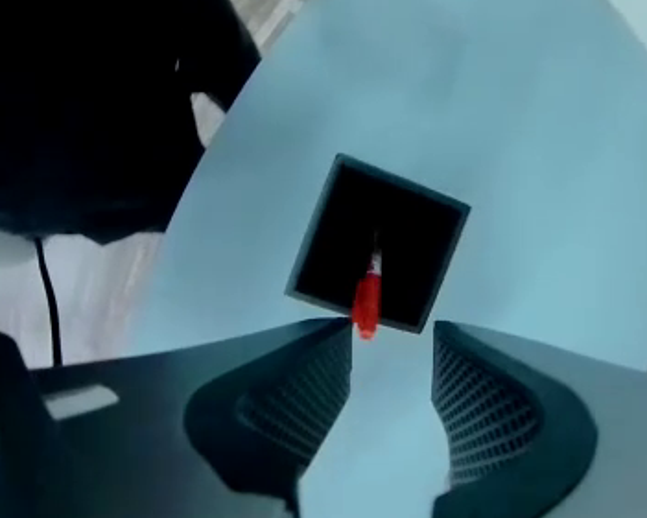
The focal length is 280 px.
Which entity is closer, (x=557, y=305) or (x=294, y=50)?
(x=294, y=50)

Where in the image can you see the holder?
(384, 242)

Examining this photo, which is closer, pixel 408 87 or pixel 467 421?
pixel 467 421

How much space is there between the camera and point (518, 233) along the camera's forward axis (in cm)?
26.2

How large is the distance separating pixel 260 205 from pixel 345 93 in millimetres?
138

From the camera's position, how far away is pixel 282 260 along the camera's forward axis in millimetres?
287

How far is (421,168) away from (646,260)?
1.338 feet

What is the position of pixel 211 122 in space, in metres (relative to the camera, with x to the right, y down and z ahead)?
(-0.462, -0.503, 1.005)

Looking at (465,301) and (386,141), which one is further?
(465,301)

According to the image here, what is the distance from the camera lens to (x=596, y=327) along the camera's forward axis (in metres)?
0.290

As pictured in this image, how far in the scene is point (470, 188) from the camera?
0.253 m

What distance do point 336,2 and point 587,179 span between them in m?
0.368

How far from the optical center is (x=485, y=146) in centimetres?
23.9

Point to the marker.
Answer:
(367,299)

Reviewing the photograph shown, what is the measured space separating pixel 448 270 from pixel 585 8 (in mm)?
413

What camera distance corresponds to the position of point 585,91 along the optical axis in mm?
203

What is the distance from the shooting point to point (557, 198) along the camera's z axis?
0.809ft

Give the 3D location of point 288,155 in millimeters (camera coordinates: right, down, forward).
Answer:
(-36, -97, 259)

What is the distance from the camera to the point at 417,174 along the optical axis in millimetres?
254
